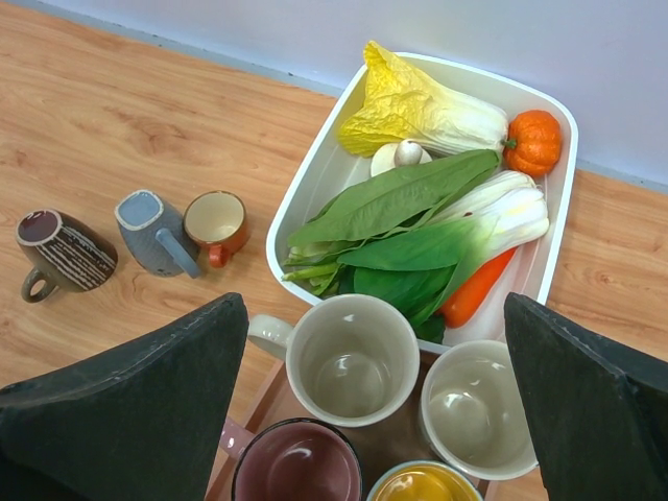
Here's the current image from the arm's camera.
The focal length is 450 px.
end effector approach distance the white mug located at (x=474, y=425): 5.7cm
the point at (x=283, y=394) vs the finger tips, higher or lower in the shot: lower
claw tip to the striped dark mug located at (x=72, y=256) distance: 41.8cm
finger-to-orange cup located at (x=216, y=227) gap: 36.2cm
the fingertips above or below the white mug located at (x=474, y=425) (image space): above
